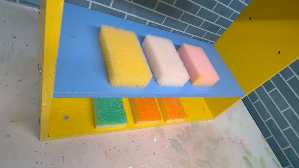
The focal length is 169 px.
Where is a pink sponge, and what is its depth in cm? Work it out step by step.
Location: (199, 66)
Opposite edges: (184, 43), (209, 86)
Size in pixels = √((209 - 184)² + (86 - 43)²) = 50 px
True size ≈ 11.3 cm
Depth = focal length × true size / size in pixels = 169 × 11.3 / 50 = 38.2 cm
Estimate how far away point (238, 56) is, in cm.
52.0
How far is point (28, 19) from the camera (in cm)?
44.0
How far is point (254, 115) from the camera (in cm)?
82.0
